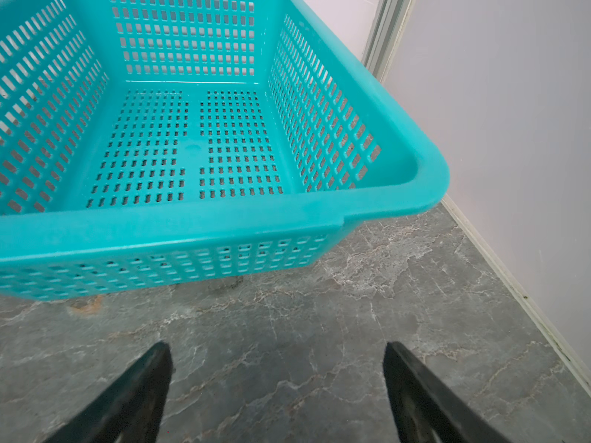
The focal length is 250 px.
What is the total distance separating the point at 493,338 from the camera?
187 millimetres

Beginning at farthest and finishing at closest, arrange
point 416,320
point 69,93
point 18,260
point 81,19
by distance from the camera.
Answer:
1. point 81,19
2. point 69,93
3. point 416,320
4. point 18,260

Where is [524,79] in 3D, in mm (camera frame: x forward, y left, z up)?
(241, -207, 122)

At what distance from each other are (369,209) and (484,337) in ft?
0.525

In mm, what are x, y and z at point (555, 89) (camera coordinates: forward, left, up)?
(221, -213, 102)

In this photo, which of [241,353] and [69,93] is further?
[69,93]

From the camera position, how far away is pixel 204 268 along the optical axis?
14.3 cm

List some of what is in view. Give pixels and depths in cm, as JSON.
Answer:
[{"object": "teal basket", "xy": [147, 230], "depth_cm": 7.4}]

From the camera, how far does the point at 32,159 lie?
0.163 metres

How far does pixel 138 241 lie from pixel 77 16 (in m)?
0.324

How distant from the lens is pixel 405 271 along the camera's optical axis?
20.9 cm

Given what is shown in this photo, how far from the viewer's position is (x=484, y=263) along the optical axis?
8.94 inches

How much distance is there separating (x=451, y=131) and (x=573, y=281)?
0.614 feet

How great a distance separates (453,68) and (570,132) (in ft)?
0.477

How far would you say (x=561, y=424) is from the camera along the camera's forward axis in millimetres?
162

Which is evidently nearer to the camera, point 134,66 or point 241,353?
point 241,353

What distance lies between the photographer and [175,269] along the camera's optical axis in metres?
0.135

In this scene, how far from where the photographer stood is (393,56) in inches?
15.76
